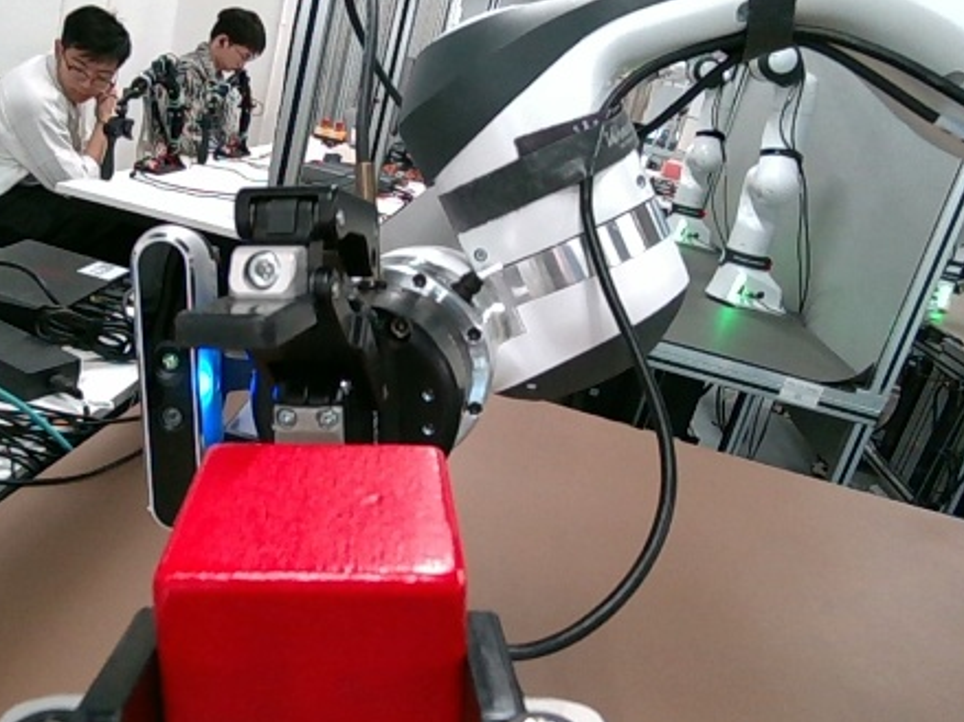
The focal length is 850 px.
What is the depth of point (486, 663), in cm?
13.7
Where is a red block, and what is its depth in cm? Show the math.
Location: (308, 628)
Endpoints: (157, 629), (466, 629)
Size in pixels = 466 − 157 = 309 px
Real size ≈ 4.9 cm
Distance from the camera = focal length × real size ÷ size in pixels = 850 × 4.9 ÷ 309 = 13.5 cm
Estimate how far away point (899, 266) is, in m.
2.01
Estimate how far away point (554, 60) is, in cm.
36.1
